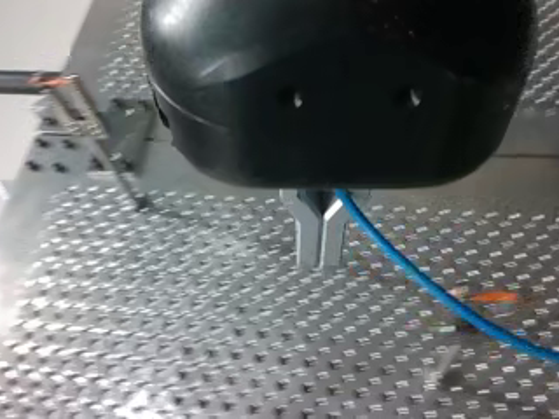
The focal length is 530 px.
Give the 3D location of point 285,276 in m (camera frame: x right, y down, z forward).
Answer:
(0.005, 0.059, 0.463)

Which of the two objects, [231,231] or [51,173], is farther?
[51,173]

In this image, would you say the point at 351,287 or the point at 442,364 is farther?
the point at 351,287

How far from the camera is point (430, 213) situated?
48.4cm

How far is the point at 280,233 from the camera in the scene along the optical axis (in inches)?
19.16

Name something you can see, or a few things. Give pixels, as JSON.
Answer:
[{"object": "blue cable", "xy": [428, 288]}]

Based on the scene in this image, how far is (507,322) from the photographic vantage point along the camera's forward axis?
42.5 centimetres

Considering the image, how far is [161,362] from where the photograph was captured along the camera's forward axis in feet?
1.415

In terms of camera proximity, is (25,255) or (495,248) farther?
(25,255)

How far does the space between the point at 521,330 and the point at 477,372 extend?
51mm

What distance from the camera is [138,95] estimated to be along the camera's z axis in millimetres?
595

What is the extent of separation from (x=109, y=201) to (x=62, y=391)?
0.182 metres

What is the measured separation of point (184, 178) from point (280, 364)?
0.690 feet

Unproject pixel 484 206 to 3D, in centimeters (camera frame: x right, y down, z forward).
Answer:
(18.6, -0.2, 48.3)

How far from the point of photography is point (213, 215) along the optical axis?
0.503 metres

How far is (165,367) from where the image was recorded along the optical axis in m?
0.429

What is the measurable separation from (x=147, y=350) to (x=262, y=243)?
0.442 feet

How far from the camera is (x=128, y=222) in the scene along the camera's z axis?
19.98 inches
